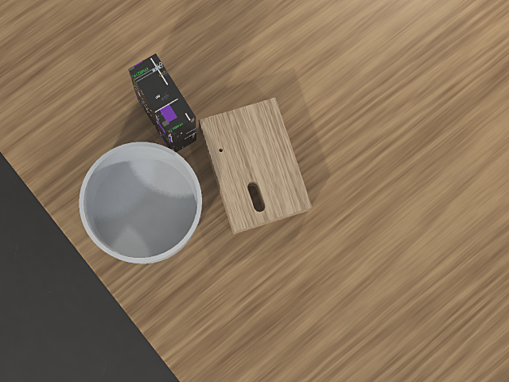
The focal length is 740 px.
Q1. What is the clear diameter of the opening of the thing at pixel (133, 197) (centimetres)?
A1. Approx. 11.3 centimeters.

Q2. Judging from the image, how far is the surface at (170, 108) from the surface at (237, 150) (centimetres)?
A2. Approx. 10.1 centimeters.

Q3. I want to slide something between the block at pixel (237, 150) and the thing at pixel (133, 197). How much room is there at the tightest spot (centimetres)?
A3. Approx. 2.1 centimeters.

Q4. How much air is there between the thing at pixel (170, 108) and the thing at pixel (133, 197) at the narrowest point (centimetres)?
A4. Approx. 0.5 centimeters.

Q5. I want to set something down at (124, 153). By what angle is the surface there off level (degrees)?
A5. Approx. 88°.

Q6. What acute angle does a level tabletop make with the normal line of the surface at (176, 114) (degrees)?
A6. Approx. 90°.

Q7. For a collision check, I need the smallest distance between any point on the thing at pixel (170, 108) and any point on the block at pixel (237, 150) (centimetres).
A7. Approx. 0.7 centimeters.

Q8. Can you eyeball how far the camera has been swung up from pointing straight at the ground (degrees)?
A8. Approx. 10°.

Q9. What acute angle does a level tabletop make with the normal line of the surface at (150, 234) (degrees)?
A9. Approx. 90°.

